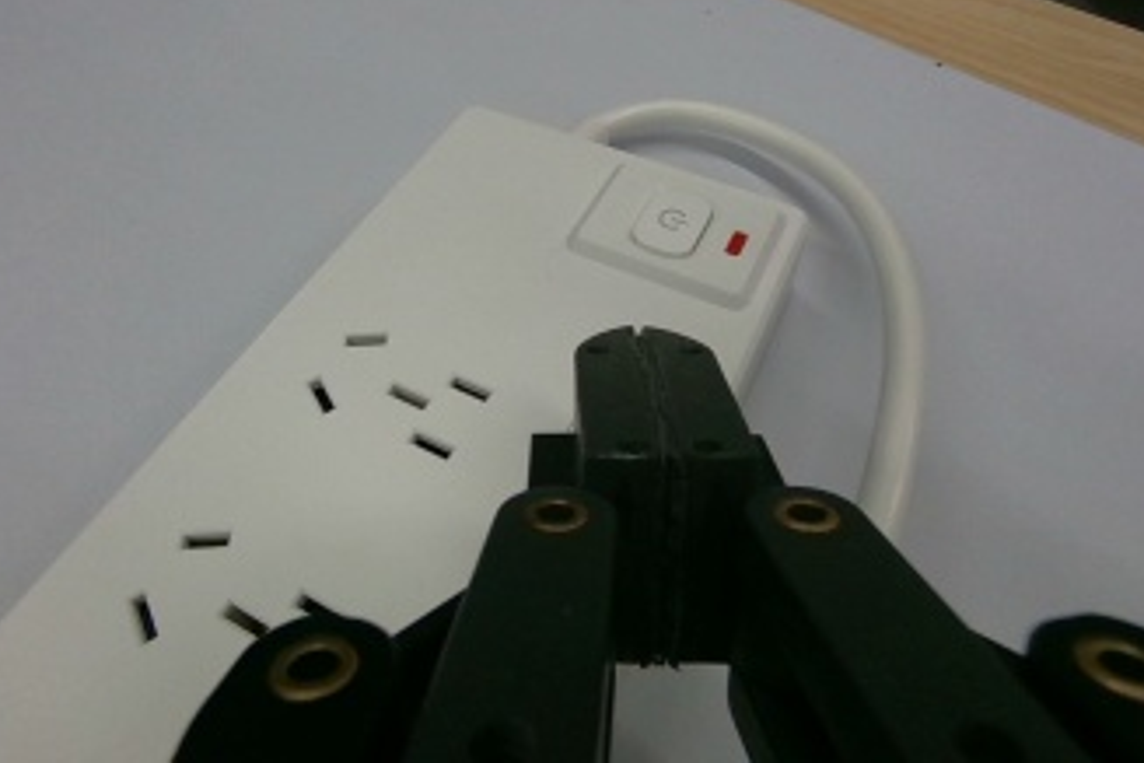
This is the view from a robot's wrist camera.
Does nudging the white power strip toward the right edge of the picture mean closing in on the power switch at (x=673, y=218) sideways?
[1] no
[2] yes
2
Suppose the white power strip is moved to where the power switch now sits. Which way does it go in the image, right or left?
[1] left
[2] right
2
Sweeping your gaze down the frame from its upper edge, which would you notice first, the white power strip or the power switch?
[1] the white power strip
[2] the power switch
2
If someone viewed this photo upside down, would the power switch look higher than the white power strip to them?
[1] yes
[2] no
2
